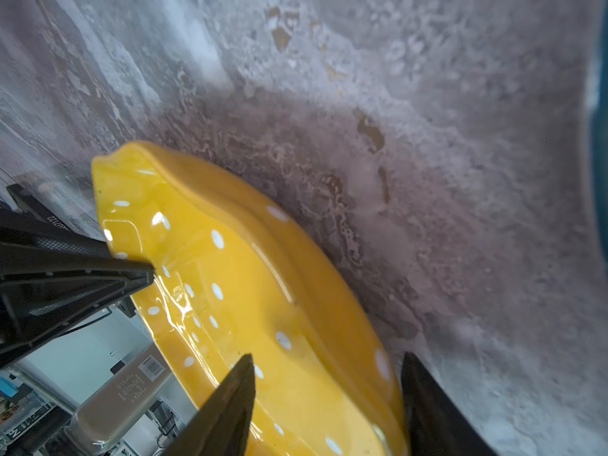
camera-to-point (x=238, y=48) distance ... 3.0 in
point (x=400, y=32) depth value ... 2.1 in
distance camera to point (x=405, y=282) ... 3.3 in
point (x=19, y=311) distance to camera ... 5.8 in
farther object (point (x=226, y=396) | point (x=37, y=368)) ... point (x=37, y=368)
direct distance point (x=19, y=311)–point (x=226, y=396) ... 5.8 in
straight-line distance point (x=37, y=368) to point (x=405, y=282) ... 47.0 in
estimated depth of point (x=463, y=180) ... 2.4 in
